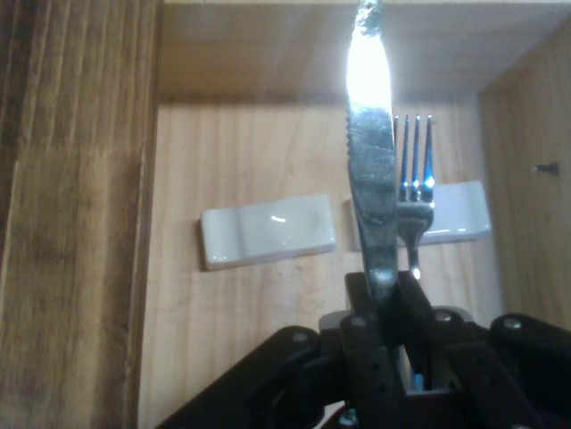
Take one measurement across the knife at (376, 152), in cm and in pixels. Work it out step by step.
Real size ≈ 1.4 cm
Edges: (348, 154), (395, 152)
Apparent size = √((395 - 348)² + (154 - 152)²) = 47 px
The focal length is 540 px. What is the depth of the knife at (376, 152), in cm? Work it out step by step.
Depth = focal length · real size / apparent size = 540 · 1.4 / 47 = 16.1 cm
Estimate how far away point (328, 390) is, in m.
0.13
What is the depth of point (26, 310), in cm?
19.4
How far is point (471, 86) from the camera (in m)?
0.34
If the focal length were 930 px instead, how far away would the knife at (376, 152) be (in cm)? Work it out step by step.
Depth = focal length · real size / apparent size = 930 · 1.4 / 47 = 27.7 cm
